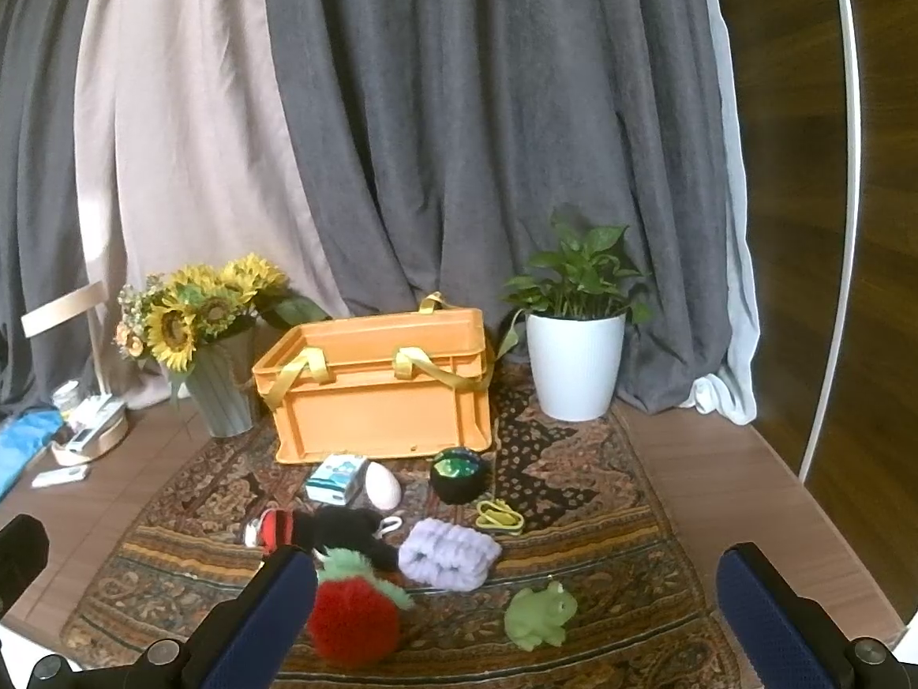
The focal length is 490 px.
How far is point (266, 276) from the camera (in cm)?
64.7
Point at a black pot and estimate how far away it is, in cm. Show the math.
Location: (459, 478)
Edges: (429, 476), (489, 476)
Size in the image = 489 − 429 = 60 px
Real size ≈ 6.6 cm
Distance from the camera = focal length × real size ÷ size in the image = 490 × 6.6 ÷ 60 = 53.9 cm
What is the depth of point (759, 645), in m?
0.080
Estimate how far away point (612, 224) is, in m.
0.656
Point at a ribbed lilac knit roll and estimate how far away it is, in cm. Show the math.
Location: (448, 553)
Edges: (404, 540), (488, 572)
Size in the image = √((488 − 404)² + (572 − 540)²) = 90 px
Real size ≈ 8.0 cm
Distance from the camera = focal length × real size ÷ size in the image = 490 × 8.0 ÷ 90 = 43.6 cm
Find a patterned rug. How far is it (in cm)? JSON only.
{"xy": [589, 660], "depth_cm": 34.3}
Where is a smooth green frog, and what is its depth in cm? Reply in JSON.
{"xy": [541, 616], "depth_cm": 35.8}
